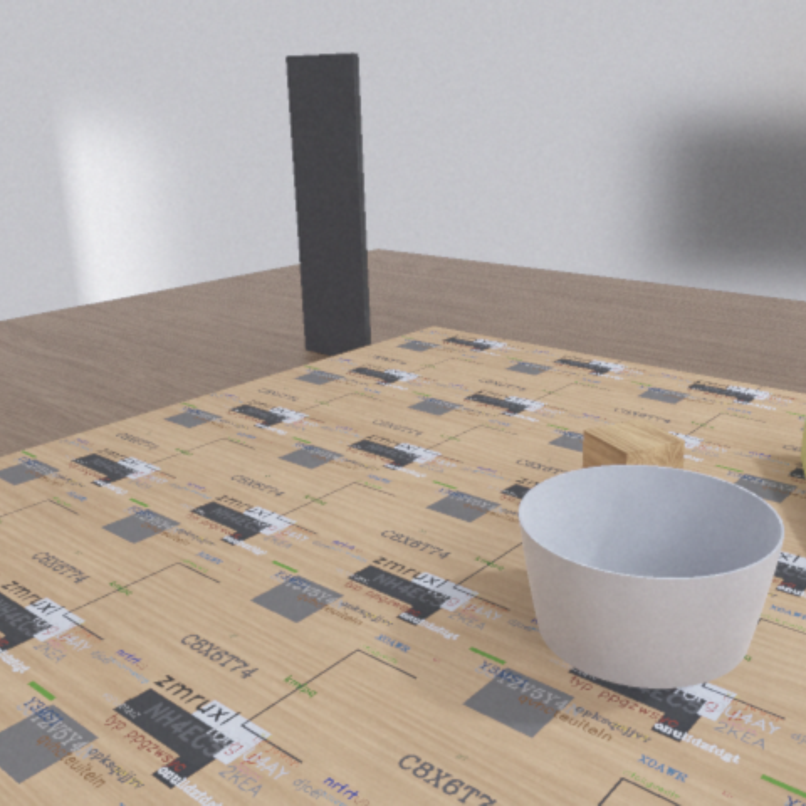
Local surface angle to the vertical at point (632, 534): 11 degrees
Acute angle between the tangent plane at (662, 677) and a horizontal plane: 78 degrees
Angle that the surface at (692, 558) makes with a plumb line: 11 degrees
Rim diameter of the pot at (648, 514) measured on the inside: 128 mm
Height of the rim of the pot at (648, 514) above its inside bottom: 62 mm
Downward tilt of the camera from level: 19 degrees
